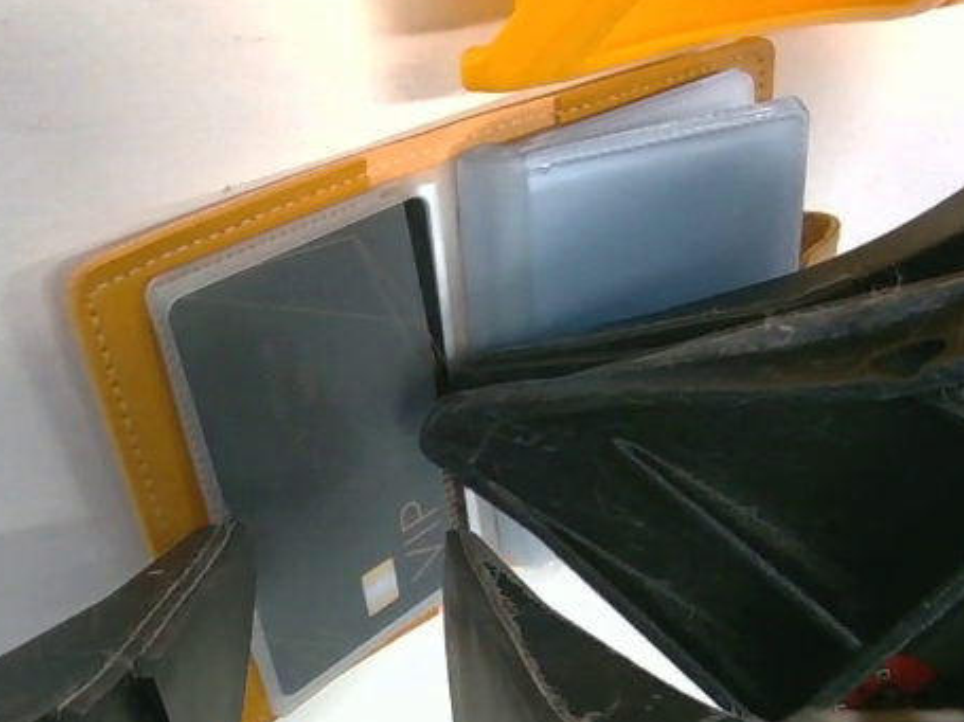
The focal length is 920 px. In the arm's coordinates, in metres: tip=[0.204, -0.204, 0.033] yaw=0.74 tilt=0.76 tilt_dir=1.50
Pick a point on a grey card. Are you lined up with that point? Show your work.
Grey card: pixel (301, 346)
Going straight down, the gripper lands at: (278, 495)
Offset right in the picture ~ 0.006 m
Offset up in the picture ~ 0.027 m
Picture right, in the arm's axes = (cos(yaw), sin(yaw)) = (cos(0.74), sin(0.74)) = (0.738, 0.674)
Picture up, in the arm's axes = (-sin(yaw), cos(yaw)) = (-0.674, 0.738)
Move = offset right * picture right + offset up * picture up = 0.006 * (0.738, 0.674) + 0.027 * (-0.674, 0.738) = (-0.014, 0.024) m
Goal = tip + move = (0.204, -0.204) + (-0.014, 0.024) = (0.190, -0.180) m
Distance to move = sqrt((-0.014)**2 + 0.024**2) = 0.028 m
Lined up (within 0.02 m)? 0.028 >= 0.02, so no
